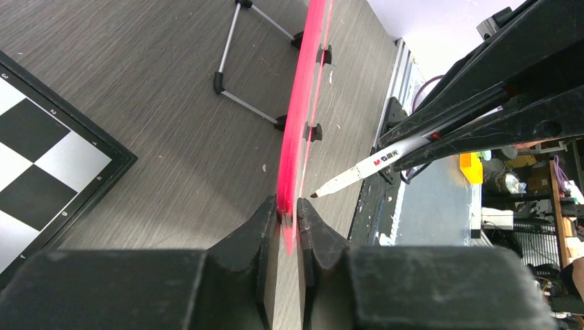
Distance of point [423, 241] from the lens?
=> About 65.1cm.
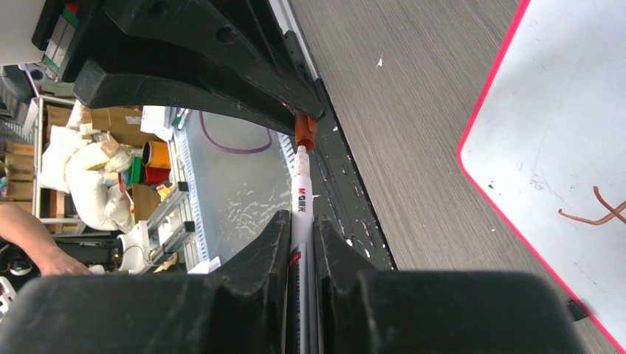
Distance of point [133, 248] from the lens?
=> About 94.9cm.
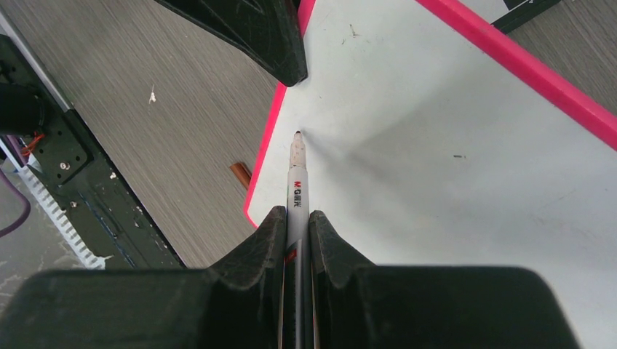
Distance of point [418, 139] from the lens?
=> About 13.4cm.
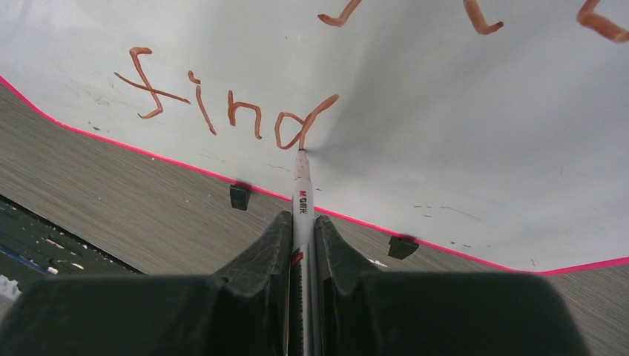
Distance of point [170, 100] from the lens?
=> About 18.1cm.
